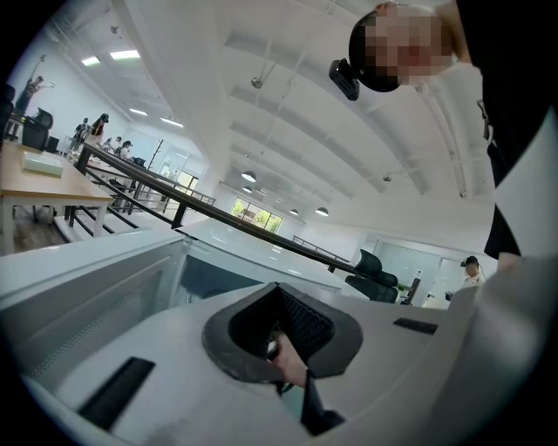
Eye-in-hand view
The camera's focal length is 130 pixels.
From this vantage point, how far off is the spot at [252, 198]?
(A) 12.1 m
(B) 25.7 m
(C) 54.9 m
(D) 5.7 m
D
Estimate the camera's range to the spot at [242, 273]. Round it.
0.2 m
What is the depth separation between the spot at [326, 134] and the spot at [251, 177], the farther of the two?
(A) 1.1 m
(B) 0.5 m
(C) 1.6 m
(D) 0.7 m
A
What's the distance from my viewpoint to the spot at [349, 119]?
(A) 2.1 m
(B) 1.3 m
A
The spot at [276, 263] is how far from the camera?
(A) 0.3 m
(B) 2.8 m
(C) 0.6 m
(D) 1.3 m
A
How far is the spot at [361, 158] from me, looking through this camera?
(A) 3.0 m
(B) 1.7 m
A
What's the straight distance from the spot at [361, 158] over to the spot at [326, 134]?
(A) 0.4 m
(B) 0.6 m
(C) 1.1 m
C
